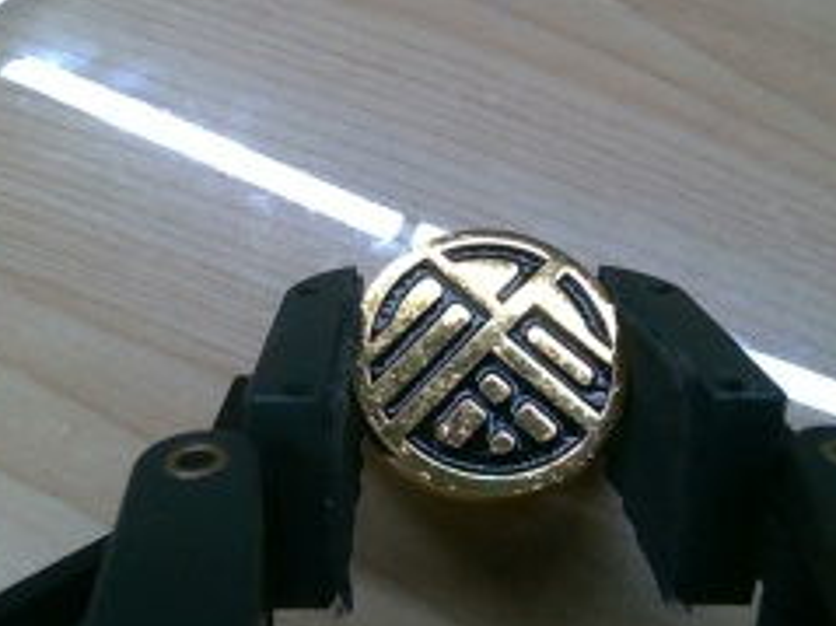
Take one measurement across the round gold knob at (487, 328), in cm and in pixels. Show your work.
True span ≈ 3.0 cm
Edge pixels: (487, 232), (487, 494)
Span in the image = 494 − 232 = 262 px
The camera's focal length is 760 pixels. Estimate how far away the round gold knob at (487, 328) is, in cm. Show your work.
Depth = focal length × true span / span in the image = 760 × 3.0 / 262 = 8.7 cm
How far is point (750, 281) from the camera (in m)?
0.125
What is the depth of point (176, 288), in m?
0.123
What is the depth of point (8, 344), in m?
0.119
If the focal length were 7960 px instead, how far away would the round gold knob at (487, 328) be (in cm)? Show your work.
Depth = focal length × true span / span in the image = 7960 × 3.0 / 262 = 91.1 cm
